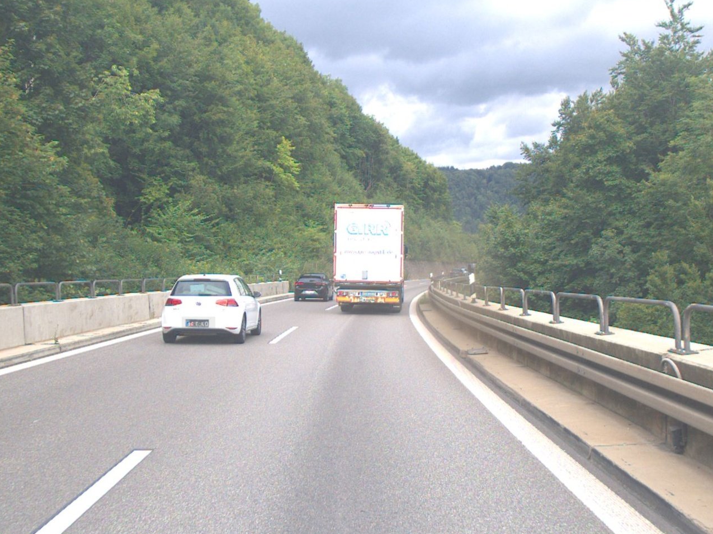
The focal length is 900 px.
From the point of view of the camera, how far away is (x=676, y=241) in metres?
44.5

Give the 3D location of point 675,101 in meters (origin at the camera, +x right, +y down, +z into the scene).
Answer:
(19.88, -9.85, 56.37)

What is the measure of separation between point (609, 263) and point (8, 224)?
35.4 meters

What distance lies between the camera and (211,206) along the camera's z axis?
216 feet

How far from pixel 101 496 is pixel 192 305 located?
11.8m

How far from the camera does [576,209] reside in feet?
184

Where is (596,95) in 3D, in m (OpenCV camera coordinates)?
(20.22, -13.82, 76.18)

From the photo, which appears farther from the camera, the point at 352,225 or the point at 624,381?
the point at 352,225

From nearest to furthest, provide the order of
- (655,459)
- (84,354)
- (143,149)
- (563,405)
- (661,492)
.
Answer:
(661,492)
(655,459)
(563,405)
(84,354)
(143,149)

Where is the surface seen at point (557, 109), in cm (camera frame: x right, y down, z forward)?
(1766, -1321, 7935)

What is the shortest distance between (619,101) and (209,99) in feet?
109

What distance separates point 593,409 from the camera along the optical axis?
30.8 feet

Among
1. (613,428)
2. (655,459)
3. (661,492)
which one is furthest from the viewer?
(613,428)

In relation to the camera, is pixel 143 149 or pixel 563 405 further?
pixel 143 149

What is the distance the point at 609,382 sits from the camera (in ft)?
28.9

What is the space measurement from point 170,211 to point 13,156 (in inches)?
1651

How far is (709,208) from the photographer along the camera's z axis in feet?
83.1

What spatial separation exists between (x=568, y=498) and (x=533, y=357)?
7.32m

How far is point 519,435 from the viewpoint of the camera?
28.2ft

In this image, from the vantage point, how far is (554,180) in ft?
246

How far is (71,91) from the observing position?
25.7 m

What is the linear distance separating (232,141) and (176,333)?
55155 millimetres

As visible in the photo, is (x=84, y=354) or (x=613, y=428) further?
(x=84, y=354)
